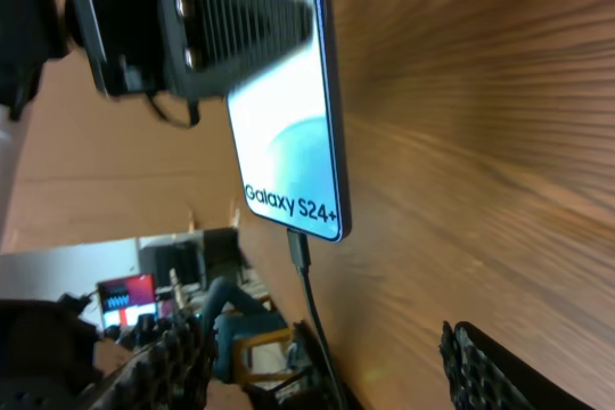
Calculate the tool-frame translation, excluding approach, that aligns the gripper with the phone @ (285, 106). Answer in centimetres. left 2.2; up 4.3
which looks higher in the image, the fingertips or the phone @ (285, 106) the phone @ (285, 106)
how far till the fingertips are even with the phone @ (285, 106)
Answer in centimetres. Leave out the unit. 8.6
